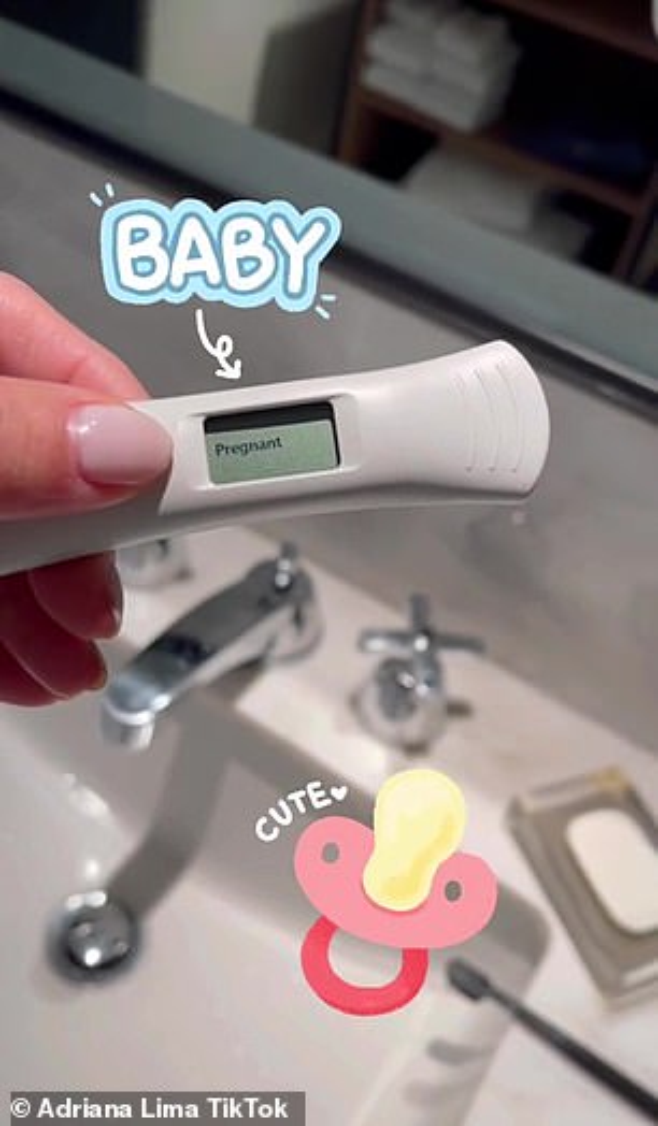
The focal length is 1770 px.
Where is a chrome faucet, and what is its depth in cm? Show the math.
Position in the image: (213, 645)
Edge pixels: (102, 725), (310, 581)
Size in the image = √((310 − 102)² + (725 − 581)²) = 253 px
True size ≈ 12.8 cm
Distance = focal length × true size / size in the image = 1770 × 12.8 / 253 = 89.5 cm
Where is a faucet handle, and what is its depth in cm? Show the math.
Position in the image: (407, 680)
Edge pixels: (392, 744), (426, 596)
Size in the image = √((426 − 392)² + (744 − 596)²) = 152 px
True size ≈ 7.9 cm
Distance = focal length × true size / size in the image = 1770 × 7.9 / 152 = 92.0 cm
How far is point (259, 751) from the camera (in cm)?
91.1
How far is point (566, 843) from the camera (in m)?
0.878
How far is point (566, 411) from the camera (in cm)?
85.8
